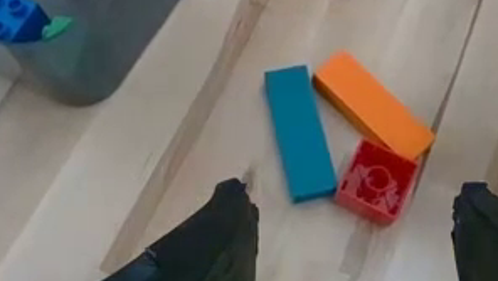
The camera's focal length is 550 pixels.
**is the orange block seen at [345, 83] over 0.01 m wide**
Yes

**is the red block seen at [379, 175] over 0.08 m wide**
No

**is the long blue block seen at [290, 91] over 0.05 m wide**
No

**How far is the long blue block seen at [290, 91] from where the picture was taken (metres)?**
0.298 m

**What's the span of the orange block seen at [345, 83] along its longest direction (metres)?**
0.072 m

